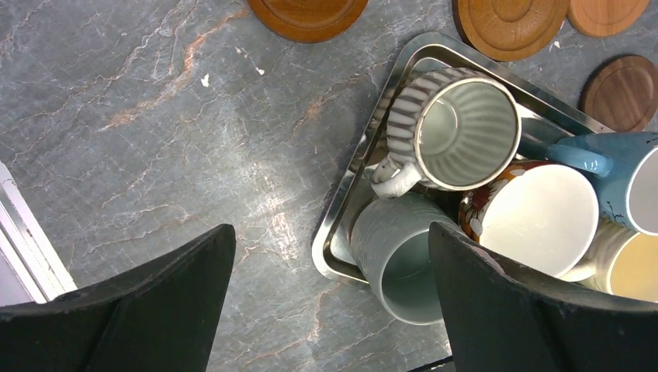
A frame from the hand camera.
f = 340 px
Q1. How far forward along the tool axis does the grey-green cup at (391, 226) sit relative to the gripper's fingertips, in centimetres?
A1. 7.3 centimetres

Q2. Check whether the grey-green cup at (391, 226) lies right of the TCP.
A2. Yes

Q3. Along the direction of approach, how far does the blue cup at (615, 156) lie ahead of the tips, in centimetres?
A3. 10.7 centimetres

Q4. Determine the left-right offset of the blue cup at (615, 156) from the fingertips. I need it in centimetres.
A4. Right: 22.9 centimetres

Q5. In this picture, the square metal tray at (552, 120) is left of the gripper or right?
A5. Right

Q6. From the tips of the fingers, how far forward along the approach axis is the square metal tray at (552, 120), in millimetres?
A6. 187 millimetres

